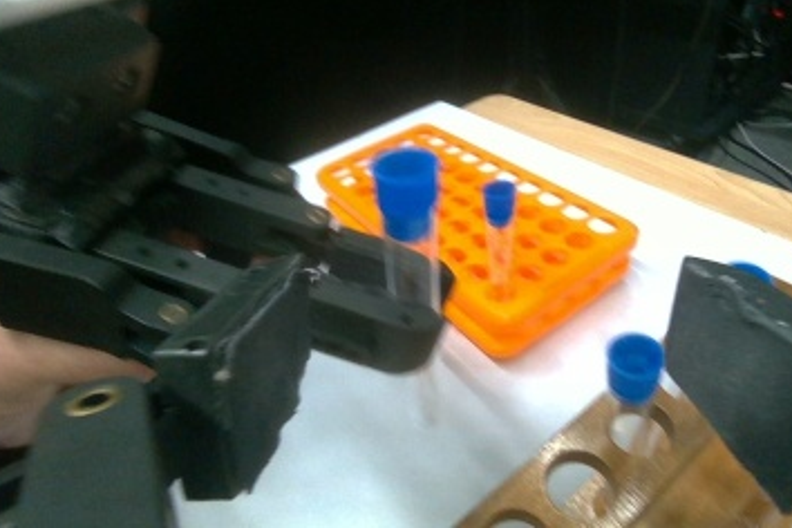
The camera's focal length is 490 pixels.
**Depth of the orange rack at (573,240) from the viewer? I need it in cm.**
31.4cm

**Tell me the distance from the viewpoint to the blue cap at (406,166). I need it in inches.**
4.3in

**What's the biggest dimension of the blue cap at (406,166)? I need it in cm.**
2.1cm

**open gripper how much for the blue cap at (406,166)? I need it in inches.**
0.5in

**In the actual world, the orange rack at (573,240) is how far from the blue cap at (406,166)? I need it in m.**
0.226m

